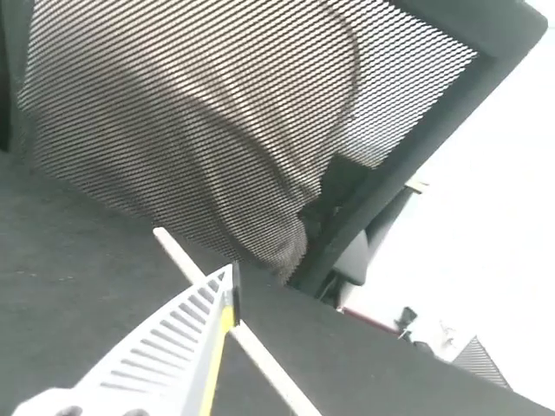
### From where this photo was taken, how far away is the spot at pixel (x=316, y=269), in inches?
15.6 in

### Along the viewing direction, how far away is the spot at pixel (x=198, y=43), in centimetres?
30.7 cm

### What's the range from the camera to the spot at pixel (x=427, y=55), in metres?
0.286 m

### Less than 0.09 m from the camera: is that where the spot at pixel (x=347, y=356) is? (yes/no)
no

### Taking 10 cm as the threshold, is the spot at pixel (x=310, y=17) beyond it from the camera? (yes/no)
yes

